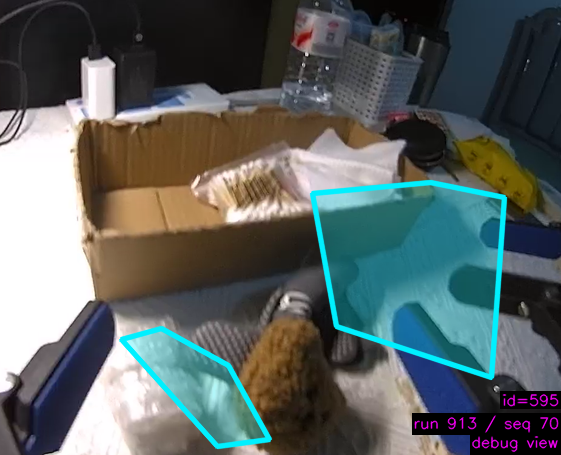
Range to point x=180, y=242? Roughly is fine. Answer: In camera coordinates, point x=180, y=242 has a depth of 19 cm.
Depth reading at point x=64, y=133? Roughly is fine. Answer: From where the picture was taken, point x=64, y=133 is about 34 cm away.
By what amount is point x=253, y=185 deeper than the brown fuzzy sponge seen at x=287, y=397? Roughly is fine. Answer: Along the optical axis, point x=253, y=185 is offset behind the brown fuzzy sponge seen at x=287, y=397 by 13 cm.
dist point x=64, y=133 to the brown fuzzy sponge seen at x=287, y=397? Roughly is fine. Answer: The estimated distance from the brown fuzzy sponge seen at x=287, y=397 to point x=64, y=133 is 35 cm.
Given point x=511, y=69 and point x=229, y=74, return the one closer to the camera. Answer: Of point x=511, y=69 and point x=229, y=74, the one in front from the camera's view is point x=229, y=74.
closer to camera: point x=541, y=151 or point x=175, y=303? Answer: Comparing point x=541, y=151 with point x=175, y=303, the nearer to the camera is point x=175, y=303.
